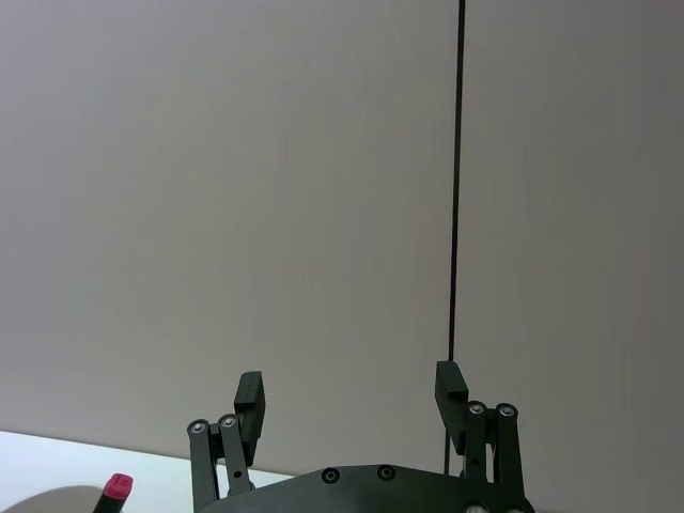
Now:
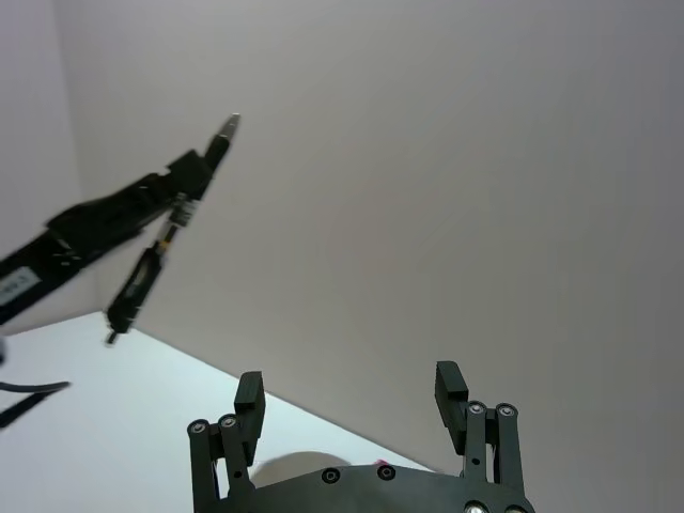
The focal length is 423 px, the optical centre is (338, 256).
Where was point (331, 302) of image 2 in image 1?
[99, 320]
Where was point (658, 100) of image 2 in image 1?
[346, 94]
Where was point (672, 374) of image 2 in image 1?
[398, 326]
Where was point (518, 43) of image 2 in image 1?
[229, 39]
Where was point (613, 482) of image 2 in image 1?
[377, 429]
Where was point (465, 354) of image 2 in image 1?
[240, 345]
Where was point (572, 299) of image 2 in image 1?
[317, 276]
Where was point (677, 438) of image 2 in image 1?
[410, 378]
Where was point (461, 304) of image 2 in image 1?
[226, 297]
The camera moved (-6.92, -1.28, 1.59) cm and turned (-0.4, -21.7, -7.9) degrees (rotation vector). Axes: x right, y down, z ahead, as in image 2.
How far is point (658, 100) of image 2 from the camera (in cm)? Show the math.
Same point in image 1: (346, 94)
Lens distortion: small
With the camera's turn undone = (346, 94) rotated by (0.4, 21.7, 7.9) degrees = (541, 90)
Parallax in x = 541 - 658 = -117 px
Pixels from centre = 541 - 338 = 203 px
Depth = (focal length * move right - pixels from centre * move ahead) / parallax = (423 * (-6.92) - 203 * 1.59) / (-117) = (-2927.16 - 322.77) / (-117) = -3249.93 / (-117) = 27.8 cm
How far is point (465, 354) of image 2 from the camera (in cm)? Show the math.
Same point in image 1: (240, 345)
Lens distortion: small
With the camera's turn undone = (240, 345) rotated by (0.4, 21.7, 7.9) degrees = (391, 337)
Parallax in x = 391 - 465 = -74 px
Pixels from centre = 391 - 338 = 53 px
Depth = (focal length * move right - pixels from centre * move ahead) / parallax = (423 * (-6.92) - 53 * 1.59) / (-74) = (-2927.16 - 84.27) / (-74) = -3011.43 / (-74) = 40.7 cm
